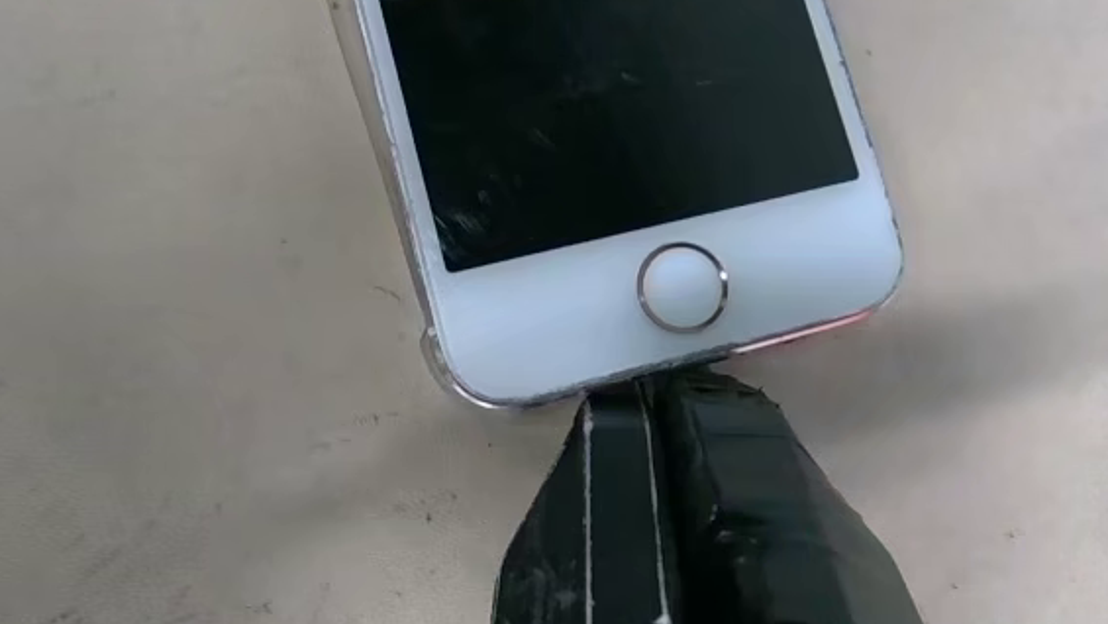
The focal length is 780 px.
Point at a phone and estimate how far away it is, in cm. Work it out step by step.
Position in the image: (597, 67)
Edges: (378, 147), (828, 17)
Size in pixels = sqrt((828 - 378)^2 + (147 - 17)^2) = 468 px
Physical size: about 5.7 cm
Distance = focal length * physical size / size in pixels = 780 * 5.7 / 468 = 9.5 cm
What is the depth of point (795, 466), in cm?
7.1
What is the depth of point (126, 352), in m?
0.097
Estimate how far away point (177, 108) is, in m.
0.102
